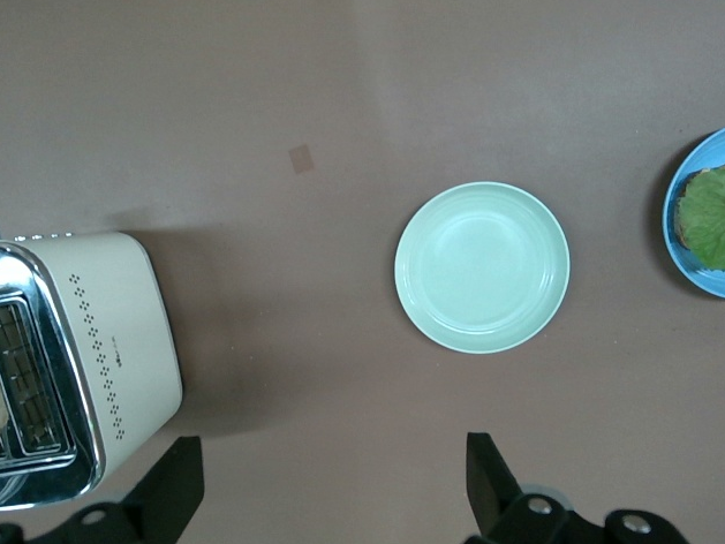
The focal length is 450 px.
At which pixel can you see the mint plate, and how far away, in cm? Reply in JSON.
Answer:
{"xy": [482, 265], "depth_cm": 52.9}

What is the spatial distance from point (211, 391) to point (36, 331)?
0.24 m

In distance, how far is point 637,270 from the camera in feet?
1.72

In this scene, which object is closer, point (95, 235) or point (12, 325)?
point (12, 325)

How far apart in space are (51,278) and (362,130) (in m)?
0.35

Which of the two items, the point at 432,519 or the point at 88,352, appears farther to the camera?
the point at 432,519

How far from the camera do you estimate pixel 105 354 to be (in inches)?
17.00

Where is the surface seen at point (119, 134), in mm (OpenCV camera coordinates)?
(-295, -167, 541)

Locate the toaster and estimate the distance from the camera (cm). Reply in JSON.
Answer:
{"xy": [120, 339], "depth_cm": 45.6}

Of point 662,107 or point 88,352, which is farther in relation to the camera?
point 662,107

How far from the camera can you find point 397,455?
579 mm

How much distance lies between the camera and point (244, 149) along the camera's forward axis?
1.752ft

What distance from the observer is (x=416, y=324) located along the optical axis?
528 millimetres

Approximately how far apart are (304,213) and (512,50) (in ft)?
0.99

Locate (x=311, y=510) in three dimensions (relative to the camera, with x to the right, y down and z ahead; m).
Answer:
(-0.069, 0.322, 0.599)

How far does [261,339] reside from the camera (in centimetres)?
56.8

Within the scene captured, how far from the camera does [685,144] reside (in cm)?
50.1

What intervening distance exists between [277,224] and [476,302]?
0.26 m

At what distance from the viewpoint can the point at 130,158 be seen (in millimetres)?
545
